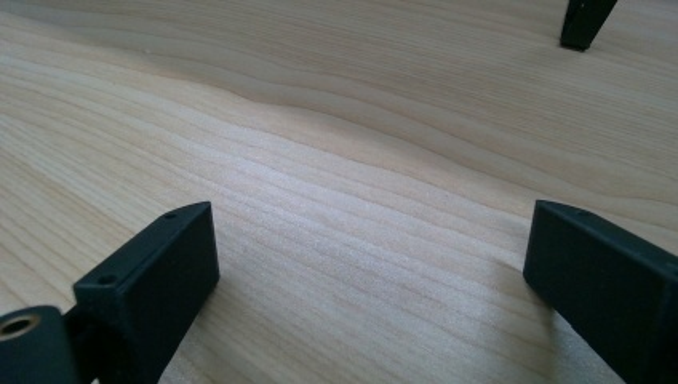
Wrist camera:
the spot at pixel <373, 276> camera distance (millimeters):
139
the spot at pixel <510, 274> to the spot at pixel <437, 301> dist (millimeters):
34
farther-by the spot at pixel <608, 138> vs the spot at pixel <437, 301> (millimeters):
59
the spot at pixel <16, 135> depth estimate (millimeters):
184
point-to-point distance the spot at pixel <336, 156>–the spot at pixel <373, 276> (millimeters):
68
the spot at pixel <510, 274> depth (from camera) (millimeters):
140
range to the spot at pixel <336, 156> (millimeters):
180
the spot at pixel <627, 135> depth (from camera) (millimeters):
193
